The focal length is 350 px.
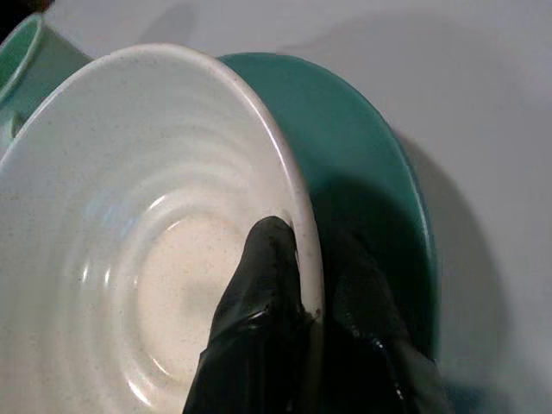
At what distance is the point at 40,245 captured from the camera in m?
0.152

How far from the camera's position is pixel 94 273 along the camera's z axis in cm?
15.5

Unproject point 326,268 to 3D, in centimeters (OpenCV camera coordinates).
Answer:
(1.0, 1.3, 6.9)

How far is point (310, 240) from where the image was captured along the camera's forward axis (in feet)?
0.225

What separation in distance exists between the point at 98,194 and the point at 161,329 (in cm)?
6.5

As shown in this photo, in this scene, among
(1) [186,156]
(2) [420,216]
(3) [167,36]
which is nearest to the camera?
(2) [420,216]

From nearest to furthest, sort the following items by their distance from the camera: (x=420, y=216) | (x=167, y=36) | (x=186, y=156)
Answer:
(x=420, y=216)
(x=186, y=156)
(x=167, y=36)

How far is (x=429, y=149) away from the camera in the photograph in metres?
0.132

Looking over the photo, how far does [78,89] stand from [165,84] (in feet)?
0.129

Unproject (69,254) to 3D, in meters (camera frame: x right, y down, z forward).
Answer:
(-0.091, 0.023, 0.155)

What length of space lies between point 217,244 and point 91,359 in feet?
0.243

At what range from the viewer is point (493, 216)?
0.372 feet

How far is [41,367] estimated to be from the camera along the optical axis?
14.2 cm

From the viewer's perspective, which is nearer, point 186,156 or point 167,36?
point 186,156

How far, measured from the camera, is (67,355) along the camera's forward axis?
144mm

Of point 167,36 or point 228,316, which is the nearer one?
point 228,316

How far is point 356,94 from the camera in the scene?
131 millimetres

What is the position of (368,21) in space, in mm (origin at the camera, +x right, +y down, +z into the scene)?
(47, -92, 175)

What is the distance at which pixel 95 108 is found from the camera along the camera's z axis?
0.134 meters

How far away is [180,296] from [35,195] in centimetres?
7.8

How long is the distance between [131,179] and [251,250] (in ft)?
0.315

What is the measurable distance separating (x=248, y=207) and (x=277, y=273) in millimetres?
54
